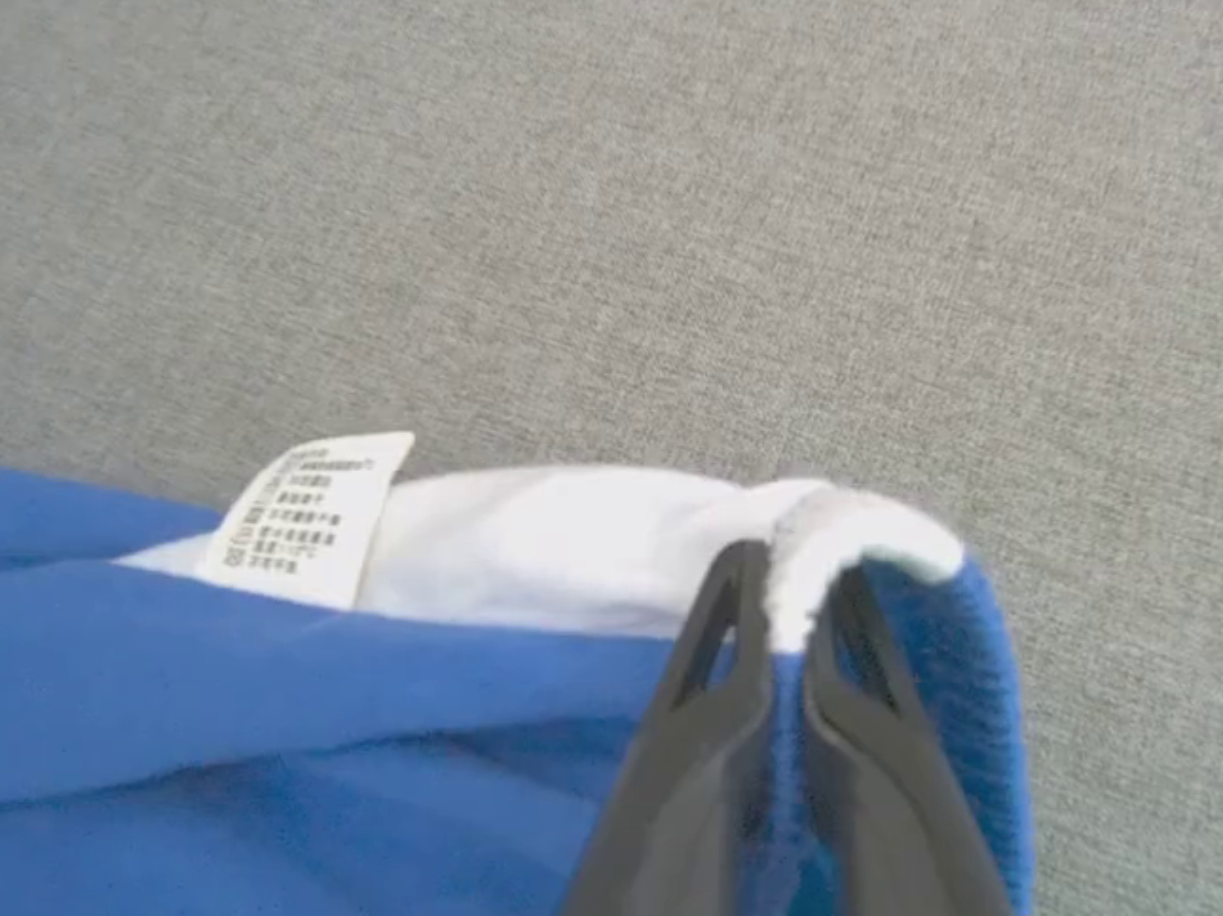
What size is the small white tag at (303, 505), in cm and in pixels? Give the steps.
True size ≈ 2.5 cm
Opposite edges: (271, 596), (328, 438)
Size in pixels = √((328 - 271)² + (596 - 438)²) = 168 px
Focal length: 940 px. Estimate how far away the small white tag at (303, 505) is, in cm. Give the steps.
Distance = focal length · true size / size in pixels = 940 · 2.5 / 168 = 14.0 cm
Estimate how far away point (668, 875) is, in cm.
6.4
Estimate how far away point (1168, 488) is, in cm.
16.1
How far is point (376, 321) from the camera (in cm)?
18.2
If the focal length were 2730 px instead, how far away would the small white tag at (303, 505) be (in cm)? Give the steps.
Distance = focal length · true size / size in pixels = 2730 · 2.5 / 168 = 40.6 cm
